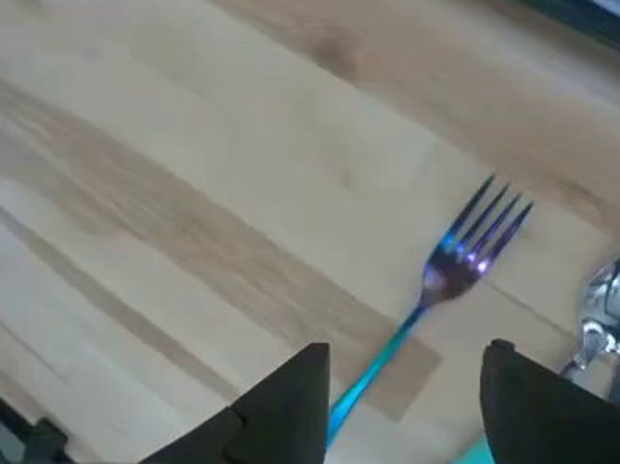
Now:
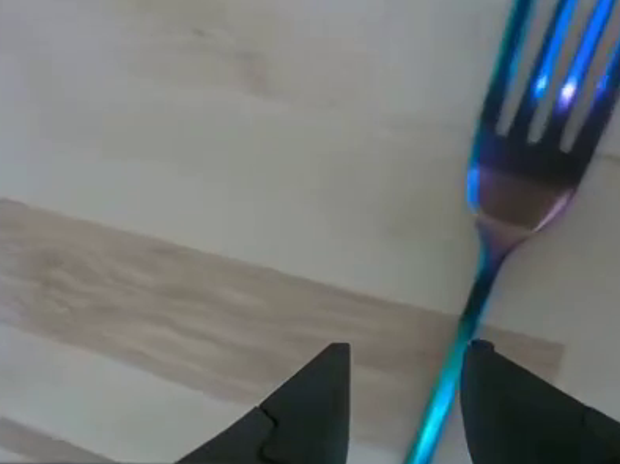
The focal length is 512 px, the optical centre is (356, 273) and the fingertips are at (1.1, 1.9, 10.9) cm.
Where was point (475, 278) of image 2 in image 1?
[412, 310]
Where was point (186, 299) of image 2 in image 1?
[264, 269]
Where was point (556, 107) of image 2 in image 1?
[471, 252]
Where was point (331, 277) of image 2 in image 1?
[343, 285]
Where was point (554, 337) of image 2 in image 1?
[440, 352]
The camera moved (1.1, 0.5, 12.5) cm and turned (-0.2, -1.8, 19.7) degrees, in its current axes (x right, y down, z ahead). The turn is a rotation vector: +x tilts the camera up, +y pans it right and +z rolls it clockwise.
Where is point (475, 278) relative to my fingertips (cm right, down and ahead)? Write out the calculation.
In image 1: (412, 310)
Lens distortion: small
Without the rotation = (412, 310) rotated by (0.2, 1.8, -19.7) degrees = (437, 285)
Disparity in x = 437 − 475 = -38 px
Pixels from centre = 437 − 356 = 81 px
Depth = (focal length × move right − pixels from centre × move ahead) ÷ disparity = (512 × 1.1 − 81 × 12.5) ÷ (-38) = (563.2 − 1012.5) ÷ (-38) = -449.3 ÷ (-38) = 11.8 cm
Right of the camera = (x − centre x) × depth ÷ focal length = (475 − 356) × 11.8 ÷ 512 = 2.7 cm
Down from the camera = (y − centre y) × depth ÷ focal length = (278 − 273) × 11.8 ÷ 512 = 0.1 cm
Offset = (right, down, depth) − fingertips = (2.7, 0.1, 11.8) − (1.1, 1.9, 10.9) = (1.6, -1.8, 0.9) cm
Is that point where the fingertips would close? maybe
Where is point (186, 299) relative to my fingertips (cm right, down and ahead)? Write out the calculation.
In image 1: (264, 269)
Lens distortion: small
Without the rotation = (264, 269) rotated by (0.2, 1.8, -19.7) degrees = (284, 296)
Disparity in x = 284 − 186 = 98 px
Pixels from centre = 284 − 356 = -72 px
Depth = (focal length × move right − pixels from centre × move ahead) ÷ disparity = (512 × 1.1 − (-72) × 12.5) ÷ 98 = (563.2 − (-900)) ÷ 98 = 1463.2 ÷ 98 = 14.9 cm
Right of the camera = (x − centre x) × depth ÷ focal length = (186 − 356) × 14.9 ÷ 512 = -4.9 cm
Down from the camera = (y − centre y) × depth ÷ focal length = (299 − 273) × 14.9 ÷ 512 = 0.8 cm
Offset = (right, down, depth) − fingertips = (-4.9, 0.8, 14.9) − (1.1, 1.9, 10.9) = (-6.0, -1.1, 4.0) cm
Is that point where the fingertips would close? no
